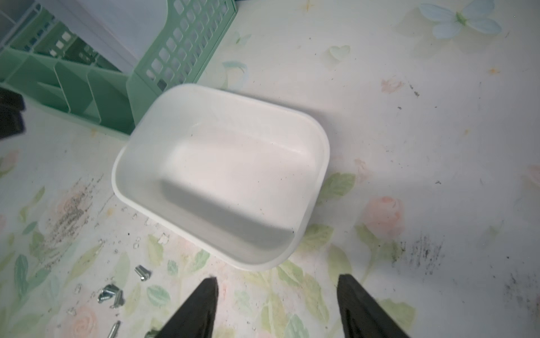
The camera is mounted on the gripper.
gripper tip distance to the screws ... 274 millimetres
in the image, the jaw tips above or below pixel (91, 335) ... above
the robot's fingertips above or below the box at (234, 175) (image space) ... below
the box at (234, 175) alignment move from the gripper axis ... 56 millimetres left / 38 millimetres down
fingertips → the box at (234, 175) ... 197 millimetres
